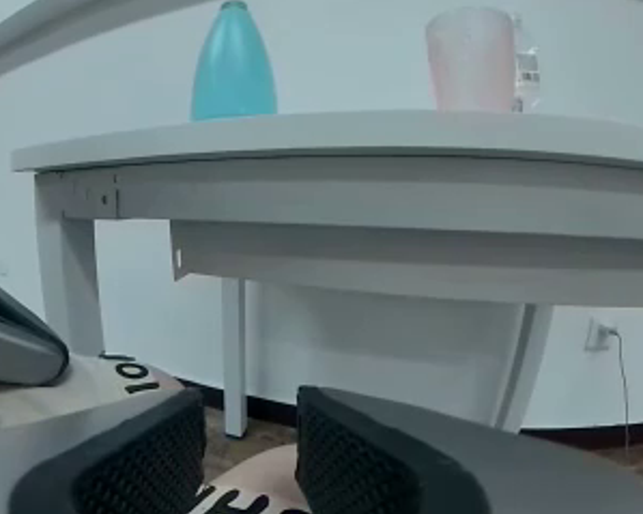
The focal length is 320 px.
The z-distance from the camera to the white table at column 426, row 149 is 7.8 in.
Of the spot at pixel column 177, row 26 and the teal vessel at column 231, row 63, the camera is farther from the spot at pixel column 177, row 26.
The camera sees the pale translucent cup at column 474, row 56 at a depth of 8.9 in.
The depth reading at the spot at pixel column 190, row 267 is 12.2 in.
